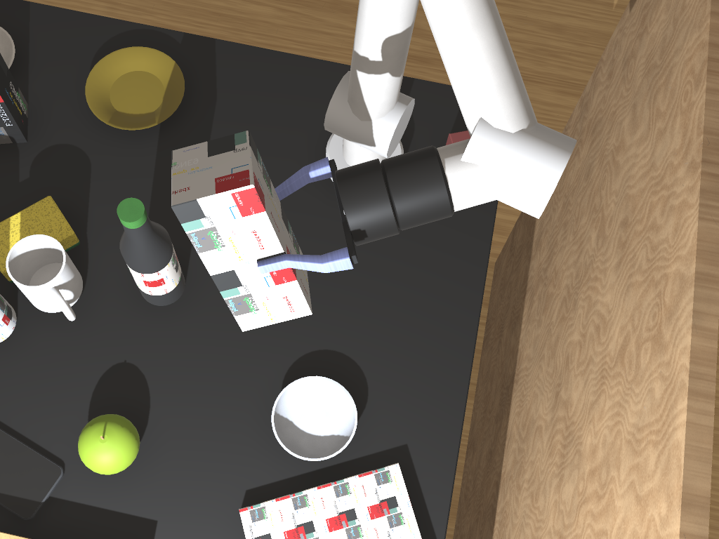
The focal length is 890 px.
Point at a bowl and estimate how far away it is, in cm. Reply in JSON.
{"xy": [314, 418], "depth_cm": 113.1}
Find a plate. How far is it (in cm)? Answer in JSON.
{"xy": [135, 88], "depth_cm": 129.8}
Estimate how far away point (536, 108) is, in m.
2.07
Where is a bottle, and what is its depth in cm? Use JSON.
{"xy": [149, 255], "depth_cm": 104.1}
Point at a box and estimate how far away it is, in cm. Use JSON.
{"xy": [239, 229], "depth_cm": 81.8}
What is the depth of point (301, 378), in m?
1.12
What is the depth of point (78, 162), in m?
1.25
